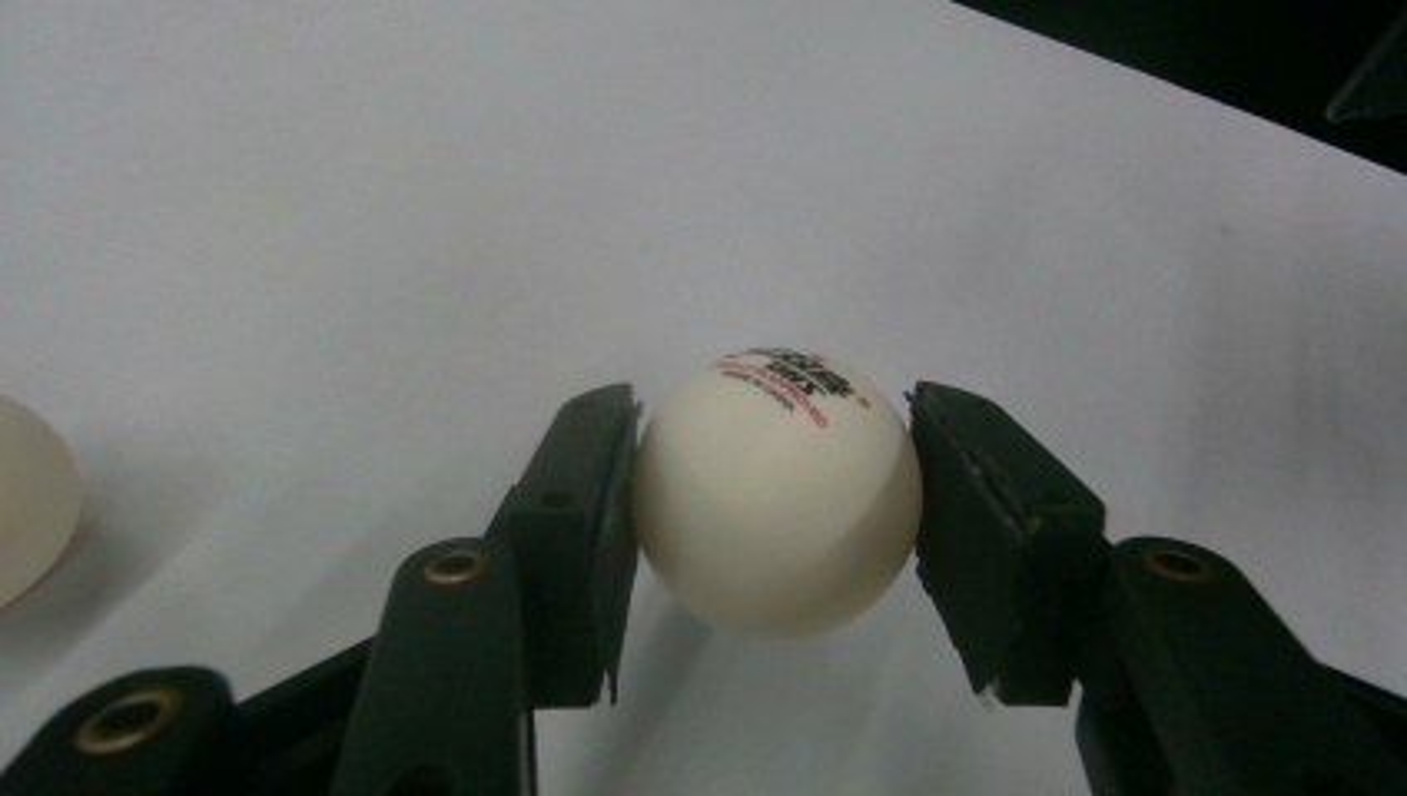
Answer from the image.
Operator: width of the white ping-pong ball at x=778, y=505, in inches? Number only.
Robot: 1.3
Operator: What's the range from the camera to the pale ball at x=28, y=499, in inches? Number only.
Robot: 4.3
